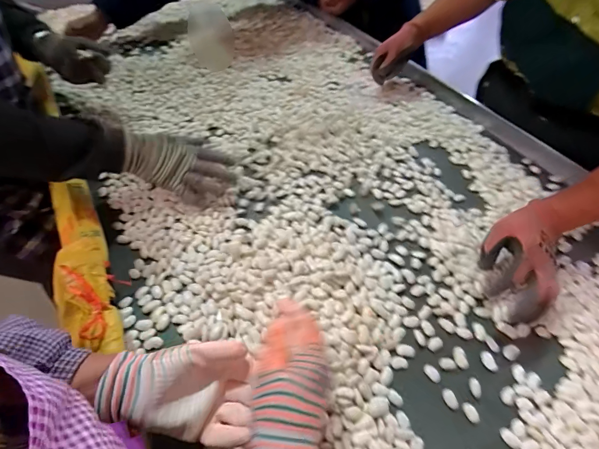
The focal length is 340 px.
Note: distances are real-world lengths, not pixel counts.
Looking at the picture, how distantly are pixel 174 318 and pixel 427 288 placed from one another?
0.362 metres

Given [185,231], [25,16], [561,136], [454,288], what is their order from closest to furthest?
[454,288] → [185,231] → [561,136] → [25,16]

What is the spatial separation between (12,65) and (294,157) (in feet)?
1.750

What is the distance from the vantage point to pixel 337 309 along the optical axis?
45.5 cm

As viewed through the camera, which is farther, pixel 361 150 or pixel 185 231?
pixel 361 150

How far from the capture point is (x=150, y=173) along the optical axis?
550mm

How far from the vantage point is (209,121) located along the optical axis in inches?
29.10

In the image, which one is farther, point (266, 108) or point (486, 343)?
point (266, 108)

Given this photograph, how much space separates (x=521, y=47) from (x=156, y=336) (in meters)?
0.760

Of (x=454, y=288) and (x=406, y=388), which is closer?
(x=406, y=388)

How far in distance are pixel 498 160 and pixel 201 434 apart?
2.240 feet

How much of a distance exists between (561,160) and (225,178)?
664mm

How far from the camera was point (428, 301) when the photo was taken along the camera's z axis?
48.5 cm

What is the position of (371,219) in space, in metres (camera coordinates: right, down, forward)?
(0.122, -0.009, 0.576)

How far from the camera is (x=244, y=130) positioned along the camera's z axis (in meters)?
0.722

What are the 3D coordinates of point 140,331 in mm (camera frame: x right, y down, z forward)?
(-211, 142, 451)

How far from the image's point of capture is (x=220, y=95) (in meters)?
0.792

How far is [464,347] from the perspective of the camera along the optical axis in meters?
0.448

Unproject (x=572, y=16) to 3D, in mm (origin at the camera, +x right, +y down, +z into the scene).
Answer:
(416, -316, 515)

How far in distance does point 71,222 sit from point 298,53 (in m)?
0.680

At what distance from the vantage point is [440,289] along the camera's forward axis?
497 mm

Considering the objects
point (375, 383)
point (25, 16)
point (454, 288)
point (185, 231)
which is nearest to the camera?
point (375, 383)

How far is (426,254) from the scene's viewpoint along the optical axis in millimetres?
532
